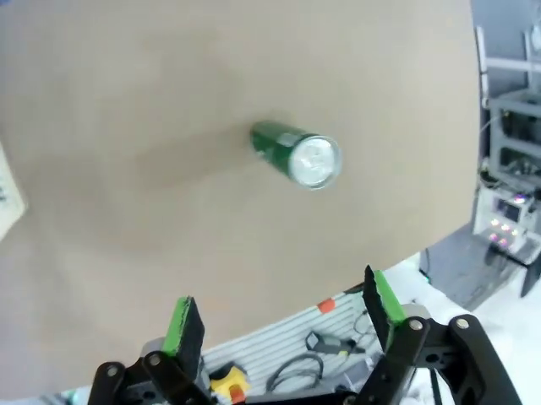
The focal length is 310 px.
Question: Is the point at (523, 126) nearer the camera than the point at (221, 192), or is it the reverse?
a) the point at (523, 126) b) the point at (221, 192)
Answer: b)

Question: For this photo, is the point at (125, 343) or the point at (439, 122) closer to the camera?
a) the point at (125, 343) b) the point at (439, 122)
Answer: a)

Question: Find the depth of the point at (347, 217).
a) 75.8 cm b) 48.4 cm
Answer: b)

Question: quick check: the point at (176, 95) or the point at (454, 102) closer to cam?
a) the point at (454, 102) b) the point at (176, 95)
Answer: b)

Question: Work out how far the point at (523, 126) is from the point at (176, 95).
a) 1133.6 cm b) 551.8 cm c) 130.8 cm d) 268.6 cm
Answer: d)

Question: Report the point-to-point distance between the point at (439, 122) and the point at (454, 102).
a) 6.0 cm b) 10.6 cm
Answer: a)

